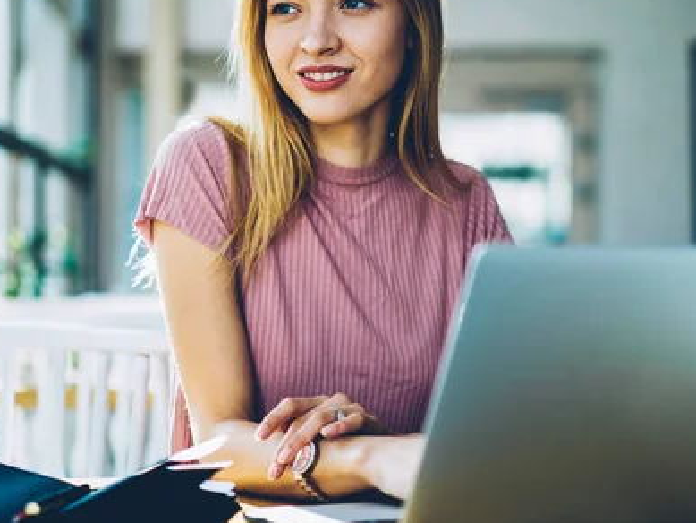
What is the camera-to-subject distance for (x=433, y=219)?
1.40m

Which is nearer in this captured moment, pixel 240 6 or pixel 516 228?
pixel 240 6

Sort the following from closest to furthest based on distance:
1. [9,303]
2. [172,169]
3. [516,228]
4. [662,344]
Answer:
[662,344], [172,169], [9,303], [516,228]

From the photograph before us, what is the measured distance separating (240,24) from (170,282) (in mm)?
349

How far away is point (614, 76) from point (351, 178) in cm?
465

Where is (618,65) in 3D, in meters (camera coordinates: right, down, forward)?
(1.44, -1.05, 5.70)

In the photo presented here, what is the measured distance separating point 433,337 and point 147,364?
51 centimetres

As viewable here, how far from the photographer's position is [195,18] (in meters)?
5.74

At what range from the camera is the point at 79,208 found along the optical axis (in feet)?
17.7

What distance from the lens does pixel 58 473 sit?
1564 mm

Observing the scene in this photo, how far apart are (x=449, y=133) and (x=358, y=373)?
4.53 metres

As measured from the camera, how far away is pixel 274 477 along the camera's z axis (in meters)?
0.98

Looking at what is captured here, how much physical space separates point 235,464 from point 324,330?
0.30 metres

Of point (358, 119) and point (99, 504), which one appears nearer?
point (99, 504)

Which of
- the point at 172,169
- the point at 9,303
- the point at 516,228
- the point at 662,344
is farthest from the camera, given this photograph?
the point at 516,228

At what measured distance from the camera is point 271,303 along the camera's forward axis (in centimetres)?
127

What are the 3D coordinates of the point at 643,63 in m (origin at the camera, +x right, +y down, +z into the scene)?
(1.58, -1.06, 5.71)

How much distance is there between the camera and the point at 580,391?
682 mm

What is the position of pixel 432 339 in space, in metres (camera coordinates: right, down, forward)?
(0.10, 0.09, 1.31)

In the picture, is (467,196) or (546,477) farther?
(467,196)

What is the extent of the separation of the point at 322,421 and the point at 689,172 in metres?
5.11

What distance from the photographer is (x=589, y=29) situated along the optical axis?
5717 mm

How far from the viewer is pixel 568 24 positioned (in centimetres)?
572
